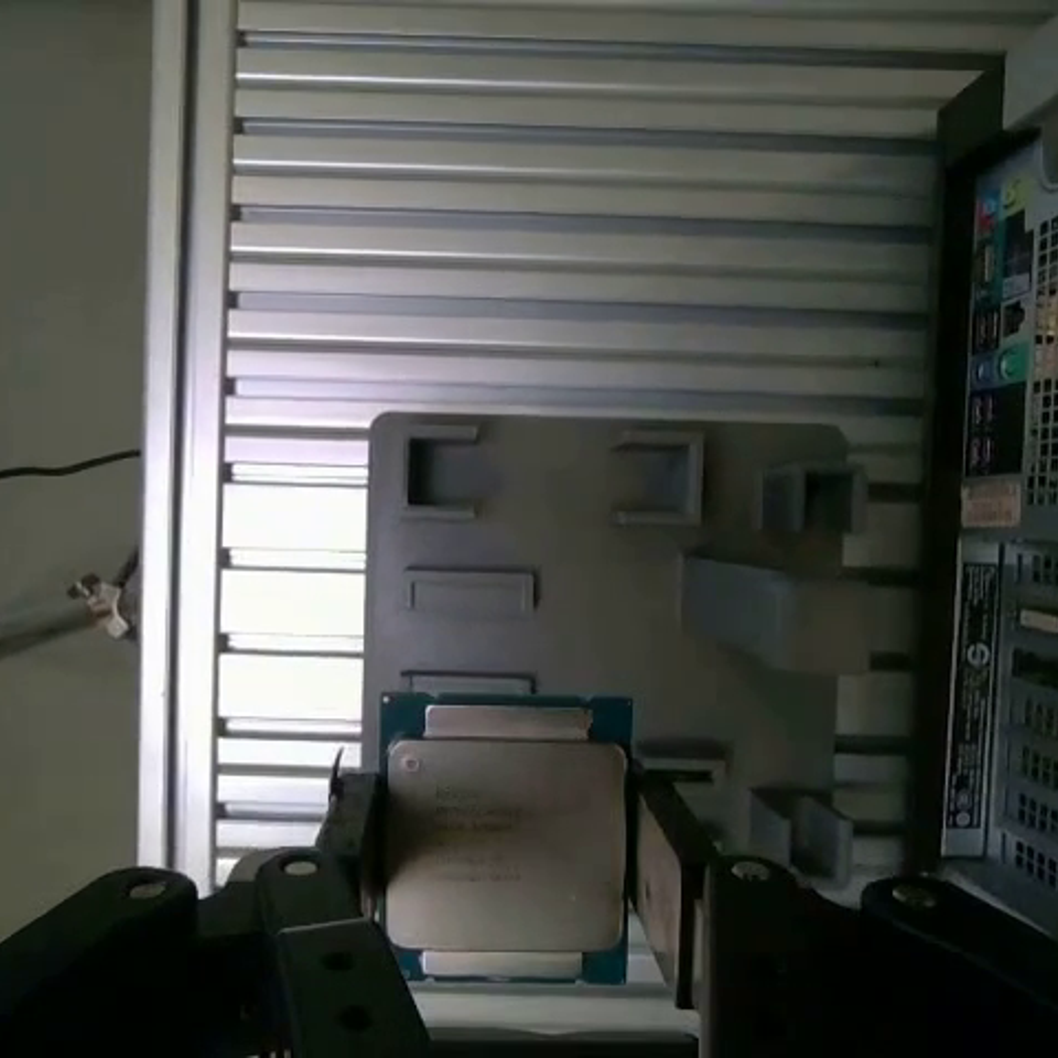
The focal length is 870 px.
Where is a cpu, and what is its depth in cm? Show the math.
Pixel: (505, 847)
Opposite edges: (503, 978), (507, 696)
Apparent span = √((507 - 503)² + (978 - 696)²) = 282 px
True span ≈ 5.0 cm
Depth = focal length · true span / apparent span = 870 · 5.0 / 282 = 15.4 cm
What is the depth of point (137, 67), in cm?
123.7
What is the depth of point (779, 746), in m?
0.40
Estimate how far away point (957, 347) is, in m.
0.38
